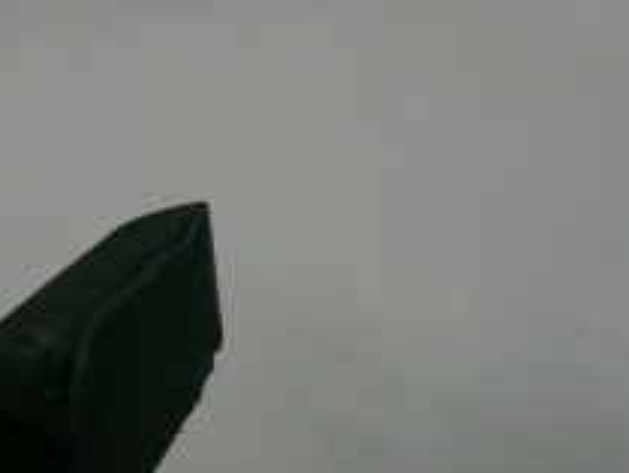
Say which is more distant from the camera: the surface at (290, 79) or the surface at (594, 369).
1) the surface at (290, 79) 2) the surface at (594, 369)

1

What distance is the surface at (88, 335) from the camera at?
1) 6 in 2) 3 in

2

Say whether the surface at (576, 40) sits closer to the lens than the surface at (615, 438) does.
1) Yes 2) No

2

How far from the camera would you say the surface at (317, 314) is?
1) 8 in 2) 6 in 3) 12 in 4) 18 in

1

